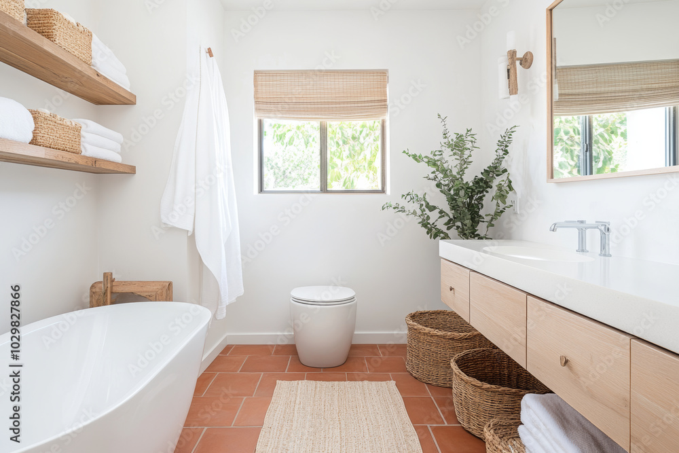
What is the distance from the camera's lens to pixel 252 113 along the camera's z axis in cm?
285

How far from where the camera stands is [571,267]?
1118 mm

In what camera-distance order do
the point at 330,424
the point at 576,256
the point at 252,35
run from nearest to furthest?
the point at 576,256
the point at 330,424
the point at 252,35

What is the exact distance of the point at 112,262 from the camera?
2113 mm

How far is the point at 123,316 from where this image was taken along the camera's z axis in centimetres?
172

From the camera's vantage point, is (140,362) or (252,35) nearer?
(140,362)

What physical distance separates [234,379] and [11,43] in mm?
1946

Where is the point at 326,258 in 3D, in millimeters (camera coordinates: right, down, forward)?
(-98, 248, 2875)

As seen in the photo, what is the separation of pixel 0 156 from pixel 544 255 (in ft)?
7.13

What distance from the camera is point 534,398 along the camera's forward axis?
1.29 meters

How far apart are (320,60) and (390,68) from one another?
0.54 m

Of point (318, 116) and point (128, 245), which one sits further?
point (318, 116)

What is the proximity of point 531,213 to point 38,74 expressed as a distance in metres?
2.53

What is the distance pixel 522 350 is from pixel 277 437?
1.16 metres

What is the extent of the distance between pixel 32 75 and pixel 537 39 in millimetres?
2478

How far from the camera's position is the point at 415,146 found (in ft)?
9.33

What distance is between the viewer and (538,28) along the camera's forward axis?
6.59 feet

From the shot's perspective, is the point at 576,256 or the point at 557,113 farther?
the point at 557,113

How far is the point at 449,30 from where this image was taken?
9.27ft

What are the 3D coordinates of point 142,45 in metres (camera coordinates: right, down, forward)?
(-1.11, -1.02, 2.10)

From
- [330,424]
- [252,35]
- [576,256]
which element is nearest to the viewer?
[576,256]

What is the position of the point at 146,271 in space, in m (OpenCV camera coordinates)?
(-1.10, 0.26, 2.11)

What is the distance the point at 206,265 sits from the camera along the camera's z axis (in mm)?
2227
